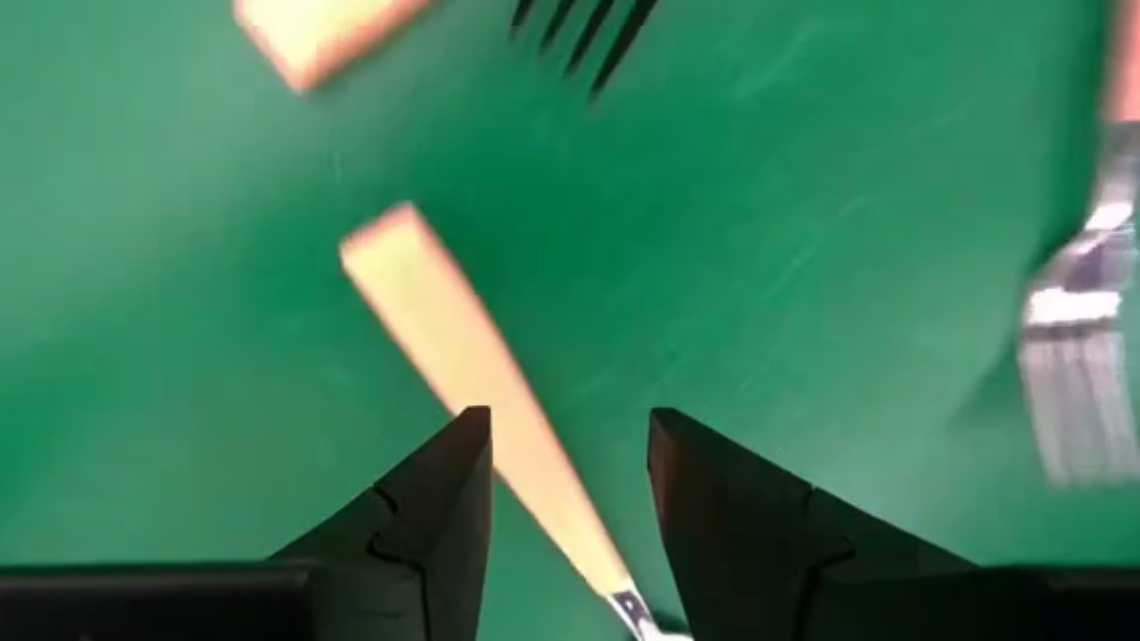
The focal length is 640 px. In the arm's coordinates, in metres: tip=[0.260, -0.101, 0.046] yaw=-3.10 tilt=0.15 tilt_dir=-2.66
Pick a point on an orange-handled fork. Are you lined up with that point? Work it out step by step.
Orange-handled fork: at (470, 386)
Going straight down, the gripper lands at: (527, 342)
Gap right in the image ≈ -0.014 m
Gap up in the image ≈ -0.009 m
Image right, in the arm's axes = (cos(yaw), sin(yaw)) = (cos(-3.10), sin(-3.10)) = (-0.999, -0.042)
Image up, in the arm's axes = (-sin(yaw), cos(yaw)) = (0.042, -0.999)
Move = gap right × image right + gap up × image up = -0.014 × (-0.999, -0.042) + (-0.009) × (0.042, -0.999) = (0.014, 0.010) m
Target = tip + move = (0.260, -0.101) + (0.014, 0.010) = (0.274, -0.091) m
Length of the move = √(0.014² + 0.010²) = 0.017 m
Lined up (within 0.02 m)? 0.017 < 0.02, so yes
